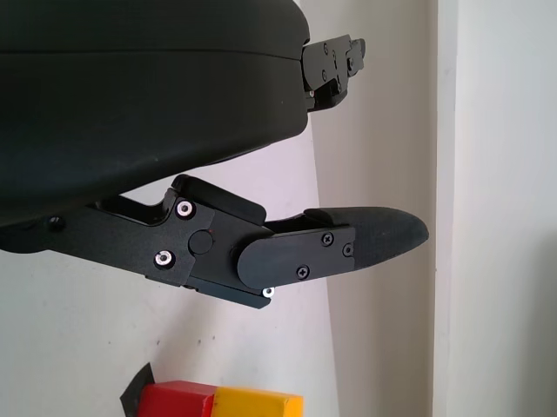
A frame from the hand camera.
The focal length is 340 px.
In this photo, of the spot at pixel (x=350, y=120) and the spot at pixel (x=372, y=391), the more distant one is the spot at pixel (x=372, y=391).
The straight-line distance between the spot at pixel (x=255, y=321) and the spot at pixel (x=350, y=120) is two hundred seventy-seven millimetres.
From the viewpoint of this photo, the spot at pixel (x=22, y=259) is one hundred fifty-one millimetres away.
From the lens, the spot at pixel (x=522, y=97) is about four hundred fifty millimetres away.
In this photo, of the spot at pixel (x=43, y=314) and the spot at pixel (x=255, y=321), the one closer to the camera is the spot at pixel (x=43, y=314).
The depth of the spot at pixel (x=330, y=128) is four hundred fifty-eight millimetres.
